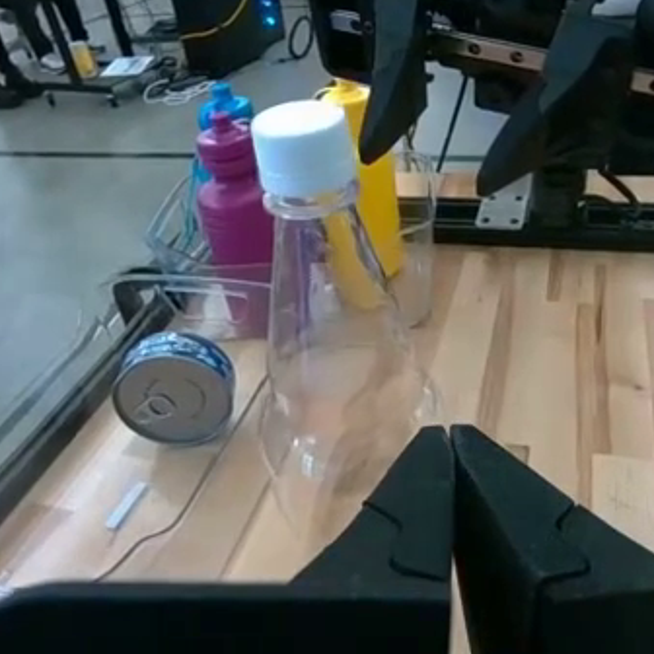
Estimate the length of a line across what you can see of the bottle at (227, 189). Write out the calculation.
Real span ≈ 11.3 cm
Edges: (211, 126), (247, 264)
Span in the image = √((247 − 211)² + (264 − 126)²) = 143 px
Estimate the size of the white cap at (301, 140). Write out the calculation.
Real span ≈ 3.2 cm
Edges: (294, 101), (312, 195)
Span in the image = √((312 − 294)² + (195 − 101)²) = 96 px
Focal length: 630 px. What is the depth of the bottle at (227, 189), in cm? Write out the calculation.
Distance from the camera = focal length × real span ÷ span in the image = 630 × 11.3 ÷ 143 = 49.8 cm
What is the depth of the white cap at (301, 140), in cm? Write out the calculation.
Distance from the camera = focal length × real span ÷ span in the image = 630 × 3.2 ÷ 96 = 21.0 cm
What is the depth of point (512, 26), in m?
0.272
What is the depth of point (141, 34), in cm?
466.4
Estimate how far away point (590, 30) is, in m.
0.237
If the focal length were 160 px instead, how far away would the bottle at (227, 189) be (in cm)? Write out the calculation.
Distance from the camera = focal length × real span ÷ span in the image = 160 × 11.3 ÷ 143 = 12.6 cm
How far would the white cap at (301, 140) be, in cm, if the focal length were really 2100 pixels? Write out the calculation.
Distance from the camera = focal length × real span ÷ span in the image = 2100 × 3.2 ÷ 96 = 70.0 cm
